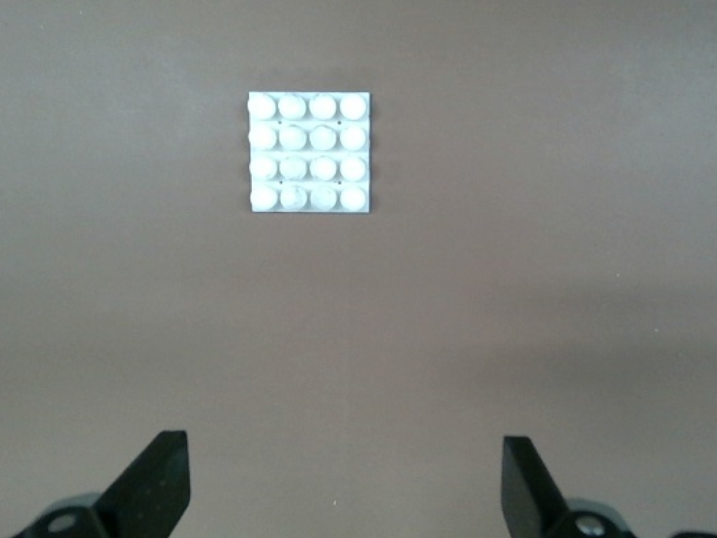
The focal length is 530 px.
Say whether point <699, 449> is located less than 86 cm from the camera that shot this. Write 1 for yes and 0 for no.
1
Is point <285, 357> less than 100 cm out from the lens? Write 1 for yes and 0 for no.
1
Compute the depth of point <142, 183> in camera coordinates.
59.8 cm
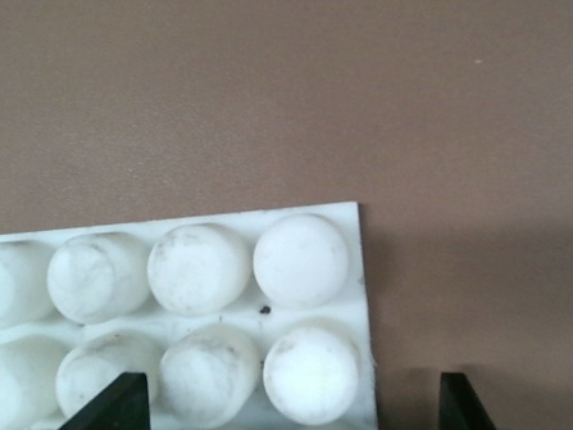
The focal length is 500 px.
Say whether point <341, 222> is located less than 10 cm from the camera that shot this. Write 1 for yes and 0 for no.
0
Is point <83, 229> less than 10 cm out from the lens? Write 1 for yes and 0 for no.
0
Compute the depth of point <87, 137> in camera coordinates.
17.8 cm
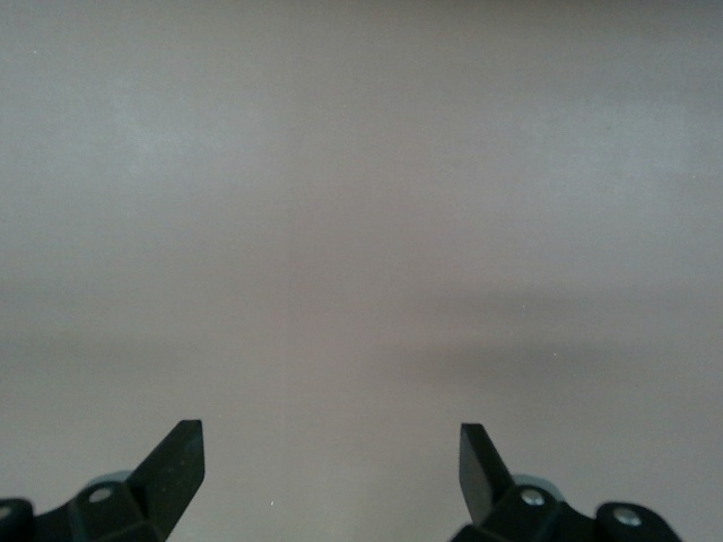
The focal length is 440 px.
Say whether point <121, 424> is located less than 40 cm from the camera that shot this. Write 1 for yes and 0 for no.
0
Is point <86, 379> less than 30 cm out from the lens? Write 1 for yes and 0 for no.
0
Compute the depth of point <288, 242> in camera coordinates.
53.5 cm
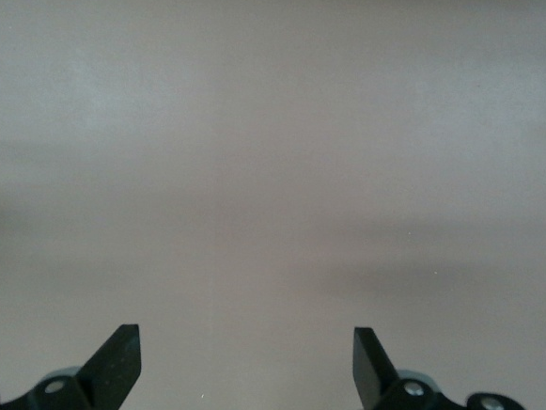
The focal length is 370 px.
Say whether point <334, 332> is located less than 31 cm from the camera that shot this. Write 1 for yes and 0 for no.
0
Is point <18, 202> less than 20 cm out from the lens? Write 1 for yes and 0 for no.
0
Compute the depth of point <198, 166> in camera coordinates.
53.8 cm
